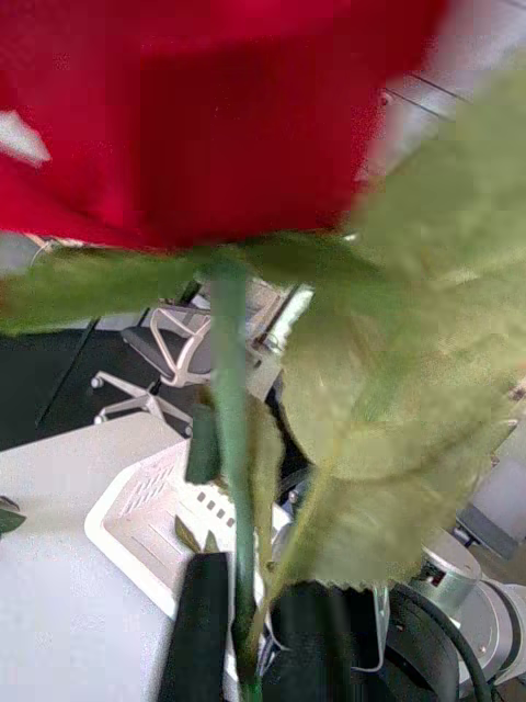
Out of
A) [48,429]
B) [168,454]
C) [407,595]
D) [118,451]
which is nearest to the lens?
[407,595]

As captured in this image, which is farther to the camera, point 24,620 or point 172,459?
point 172,459

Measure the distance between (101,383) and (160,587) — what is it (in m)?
2.325

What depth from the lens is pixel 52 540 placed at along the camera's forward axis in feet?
1.975

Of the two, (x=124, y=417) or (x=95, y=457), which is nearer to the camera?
(x=95, y=457)

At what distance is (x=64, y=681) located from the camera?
1.499ft

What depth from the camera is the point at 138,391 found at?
275.5cm

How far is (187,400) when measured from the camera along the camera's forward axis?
3188 millimetres

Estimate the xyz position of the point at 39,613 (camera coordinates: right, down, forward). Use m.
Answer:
(-0.262, 0.312, 0.504)

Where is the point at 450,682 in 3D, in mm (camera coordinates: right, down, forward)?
(79, 138, 177)

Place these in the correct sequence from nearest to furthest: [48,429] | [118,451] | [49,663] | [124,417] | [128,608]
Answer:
[49,663], [128,608], [118,451], [124,417], [48,429]

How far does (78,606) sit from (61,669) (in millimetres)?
79

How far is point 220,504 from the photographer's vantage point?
83.6cm

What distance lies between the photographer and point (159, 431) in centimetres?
104.1

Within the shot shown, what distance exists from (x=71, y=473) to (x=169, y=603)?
0.290m

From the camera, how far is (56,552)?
588 mm

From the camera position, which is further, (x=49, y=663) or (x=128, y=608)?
(x=128, y=608)

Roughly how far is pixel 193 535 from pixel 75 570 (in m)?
0.226

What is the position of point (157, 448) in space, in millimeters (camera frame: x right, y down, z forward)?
(-234, 219, 971)

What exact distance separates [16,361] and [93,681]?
2.273m

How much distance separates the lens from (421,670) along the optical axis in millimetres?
174

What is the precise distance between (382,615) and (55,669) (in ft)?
1.599

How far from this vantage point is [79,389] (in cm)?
252.3
